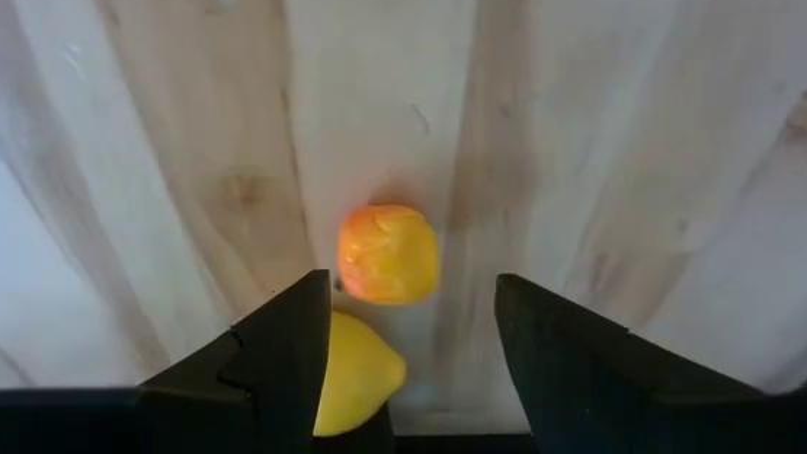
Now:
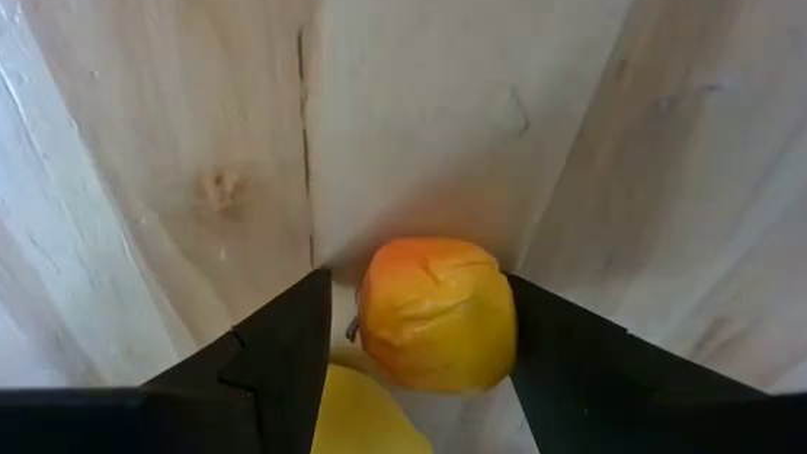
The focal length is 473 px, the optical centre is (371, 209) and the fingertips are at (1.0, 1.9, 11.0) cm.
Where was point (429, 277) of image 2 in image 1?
[376, 227]
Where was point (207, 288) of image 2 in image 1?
[235, 257]
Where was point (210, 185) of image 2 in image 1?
[233, 181]
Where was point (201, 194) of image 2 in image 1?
[227, 187]
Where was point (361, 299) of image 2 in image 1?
[337, 252]
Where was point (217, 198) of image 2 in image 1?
[238, 189]
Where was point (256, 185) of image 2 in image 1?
[263, 180]
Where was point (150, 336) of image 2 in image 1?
[195, 300]
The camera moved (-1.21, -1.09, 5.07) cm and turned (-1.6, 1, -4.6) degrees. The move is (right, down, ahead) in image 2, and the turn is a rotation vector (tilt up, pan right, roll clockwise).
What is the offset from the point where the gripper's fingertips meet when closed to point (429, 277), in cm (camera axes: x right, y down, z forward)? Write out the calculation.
Match in image 1: (376, 227)
Lens distortion: small
Without the rotation = (376, 227) rotated by (1.6, -1, 4.6) degrees = (367, 214)
Shift in y = 214 - 277 = -63 px
Pixels from centre = 214 - 209 = 5 px
Depth = (focal length * move down - pixels from centre * move ahead) / shift = (473 * (-1.09) - 5 * 5.07) / (-63) = (-515.57 - 25.35) / (-63) = -540.92 / (-63) = 8.6 cm
Right of the camera = (x - centre x) * depth / focal length = (429 - 371) * 8.6 / 473 = 1.1 cm
Down from the camera = (y - centre y) * depth / focal length = (277 - 209) * 8.6 / 473 = 1.2 cm
Offset = (right, down, depth) - fingertips = (1.1, 1.2, 8.6) - (1.0, 1.9, 11.0) = (0.1, -0.7, -2.4) cm
Between the fingers? maybe
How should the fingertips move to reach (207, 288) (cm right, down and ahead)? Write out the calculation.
Match in image 1: (235, 257)
Lens distortion: small
Without the rotation = (235, 257) rotated by (1.6, -1, 4.6) degrees = (223, 233)
Shift in y = 233 - 288 = -55 px
Pixels from centre = 233 - 209 = 24 px
Depth = (focal length * move down - pixels from centre * move ahead) / shift = (473 * (-1.09) - 24 * 5.07) / (-55) = (-515.57 - 121.68) / (-55) = -637.25 / (-55) = 11.6 cm
Right of the camera = (x - centre x) * depth / focal length = (207 - 371) * 11.6 / 473 = -4.0 cm
Down from the camera = (y - centre y) * depth / focal length = (288 - 209) * 11.6 / 473 = 1.9 cm
Offset = (right, down, depth) - fingertips = (-4.0, 1.9, 11.6) - (1.0, 1.9, 11.0) = (-5.0, 0.0, 0.6) cm
Between the fingers? no
